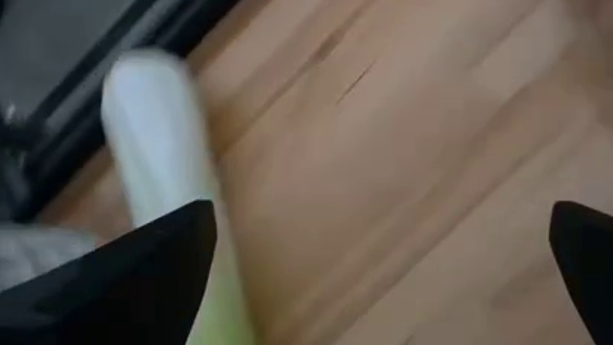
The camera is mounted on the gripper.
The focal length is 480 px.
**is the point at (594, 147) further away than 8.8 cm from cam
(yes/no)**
yes

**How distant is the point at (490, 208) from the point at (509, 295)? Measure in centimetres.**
3.6 cm

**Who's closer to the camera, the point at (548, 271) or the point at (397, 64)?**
the point at (548, 271)

